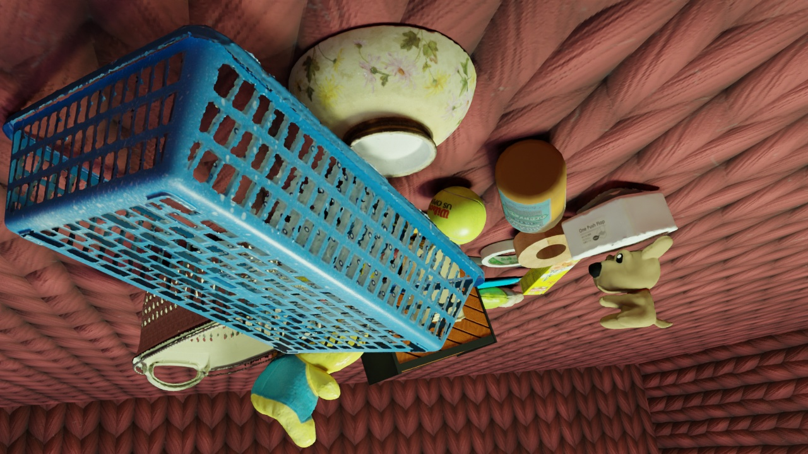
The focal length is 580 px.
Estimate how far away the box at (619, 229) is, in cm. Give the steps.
Endpoints: (566, 239), (668, 206)
Physical span: about 13.6 cm
Span in pixels = sqrt((668 - 566)^2 + (239 - 206)^2) = 107 px
Distance = focal length * physical span / span in pixels = 580 * 13.6 / 107 = 73.7 cm
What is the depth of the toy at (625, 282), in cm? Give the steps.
Endpoints: (663, 235), (663, 328)
Physical span: about 12.1 cm
Span in pixels = 328 - 235 = 93 px
Distance = focal length * physical span / span in pixels = 580 * 12.1 / 93 = 75.5 cm
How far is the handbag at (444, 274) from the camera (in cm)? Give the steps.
Endpoints: (438, 250), (455, 322)
Physical span: about 9.9 cm
Span in pixels = sqrt((455 - 438)^2 + (322 - 250)^2) = 74 px
Distance = focal length * physical span / span in pixels = 580 * 9.9 / 74 = 77.6 cm
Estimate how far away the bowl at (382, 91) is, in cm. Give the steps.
Endpoints: (310, 47), (435, 157)
Physical span: about 12.7 cm
Span in pixels = sqrt((435 - 310)^2 + (157 - 47)^2) = 167 px
Distance = focal length * physical span / span in pixels = 580 * 12.7 / 167 = 44.1 cm
